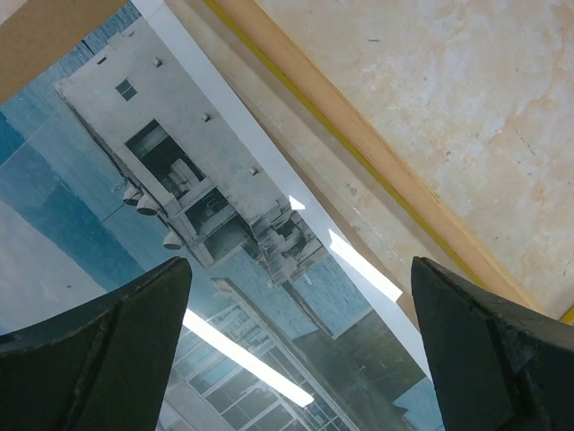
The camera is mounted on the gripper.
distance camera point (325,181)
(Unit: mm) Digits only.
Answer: 241
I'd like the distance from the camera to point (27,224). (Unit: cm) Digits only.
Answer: 22.7
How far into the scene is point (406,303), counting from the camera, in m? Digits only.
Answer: 0.258
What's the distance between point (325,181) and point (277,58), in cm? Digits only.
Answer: 7.8
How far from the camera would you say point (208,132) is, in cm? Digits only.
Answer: 22.8
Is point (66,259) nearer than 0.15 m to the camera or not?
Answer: no
